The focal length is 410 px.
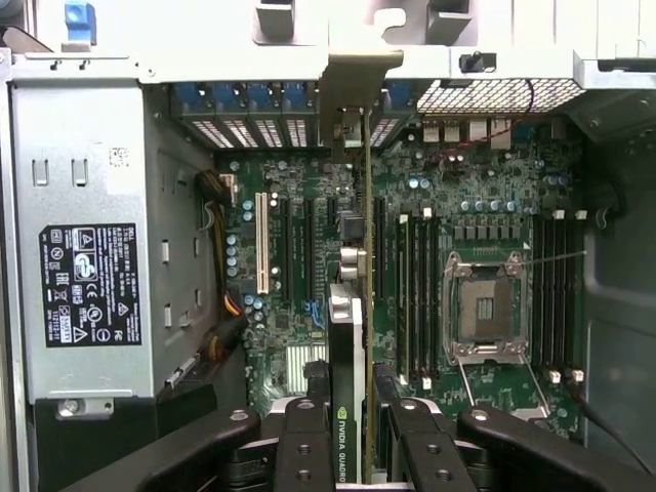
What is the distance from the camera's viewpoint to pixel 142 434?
0.703 ft

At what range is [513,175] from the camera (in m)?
0.360

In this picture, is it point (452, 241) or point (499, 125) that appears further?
point (452, 241)

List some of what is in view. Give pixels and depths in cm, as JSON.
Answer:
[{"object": "processor socket", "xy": [482, 306], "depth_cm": 36.2}, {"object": "gpu", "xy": [346, 329], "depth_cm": 13.0}]

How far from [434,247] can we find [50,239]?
0.927 feet

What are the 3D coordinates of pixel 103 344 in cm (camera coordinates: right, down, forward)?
(-11.9, 5.0, 21.2)

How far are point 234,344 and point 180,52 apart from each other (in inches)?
8.00

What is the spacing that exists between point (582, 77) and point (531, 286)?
19.8 cm

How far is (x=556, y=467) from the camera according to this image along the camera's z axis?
0.082 m

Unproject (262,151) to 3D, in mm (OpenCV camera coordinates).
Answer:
(-56, -87, 352)

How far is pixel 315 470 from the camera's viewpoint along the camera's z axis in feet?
0.251

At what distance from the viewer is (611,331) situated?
1.097 feet

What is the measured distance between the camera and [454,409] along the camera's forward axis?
0.367m

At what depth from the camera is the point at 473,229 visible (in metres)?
0.358

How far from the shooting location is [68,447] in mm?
214

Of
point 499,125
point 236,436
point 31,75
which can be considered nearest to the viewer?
point 236,436

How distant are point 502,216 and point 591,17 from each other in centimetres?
21.1
